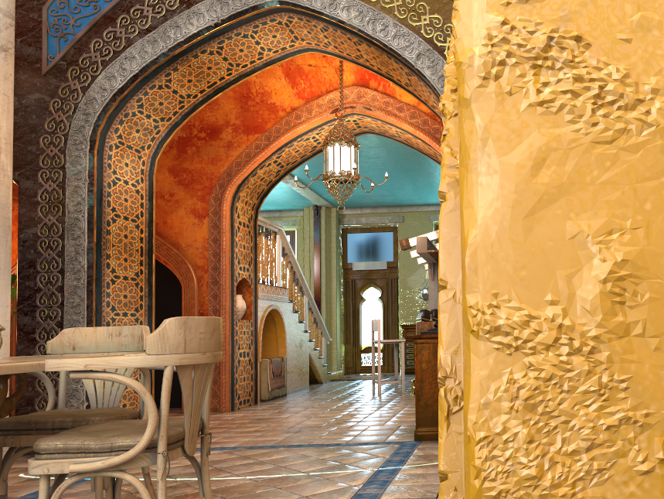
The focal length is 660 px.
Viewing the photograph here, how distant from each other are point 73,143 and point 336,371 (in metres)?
10.1

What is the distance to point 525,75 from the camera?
60 centimetres

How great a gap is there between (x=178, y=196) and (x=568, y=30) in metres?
10.4

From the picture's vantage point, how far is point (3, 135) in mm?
5310

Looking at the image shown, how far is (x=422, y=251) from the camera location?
34.5 feet

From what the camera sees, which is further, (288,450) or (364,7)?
(364,7)

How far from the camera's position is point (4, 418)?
4052 millimetres

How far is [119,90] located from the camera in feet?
24.3

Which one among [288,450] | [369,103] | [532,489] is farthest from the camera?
[369,103]

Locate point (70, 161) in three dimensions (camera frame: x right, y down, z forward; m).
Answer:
(-2.48, -0.83, 7.33)

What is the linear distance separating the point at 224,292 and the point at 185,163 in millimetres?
2047

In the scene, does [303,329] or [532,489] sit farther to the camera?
[303,329]

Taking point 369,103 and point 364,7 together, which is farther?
point 369,103

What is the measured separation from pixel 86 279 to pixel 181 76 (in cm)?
233

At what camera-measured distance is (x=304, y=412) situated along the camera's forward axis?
9394 mm

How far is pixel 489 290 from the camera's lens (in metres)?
0.59

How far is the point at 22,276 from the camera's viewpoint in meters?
7.43

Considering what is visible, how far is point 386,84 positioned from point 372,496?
6.93 meters

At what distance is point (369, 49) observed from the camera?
7217 millimetres

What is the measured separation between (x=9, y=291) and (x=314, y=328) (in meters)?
9.88

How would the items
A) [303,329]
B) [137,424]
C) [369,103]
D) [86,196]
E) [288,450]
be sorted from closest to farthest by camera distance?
[137,424], [288,450], [86,196], [369,103], [303,329]

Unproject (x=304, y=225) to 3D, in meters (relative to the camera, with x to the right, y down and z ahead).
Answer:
(-0.69, -0.61, 18.02)

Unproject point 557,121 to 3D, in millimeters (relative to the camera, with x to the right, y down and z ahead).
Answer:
(203, -120, 589)
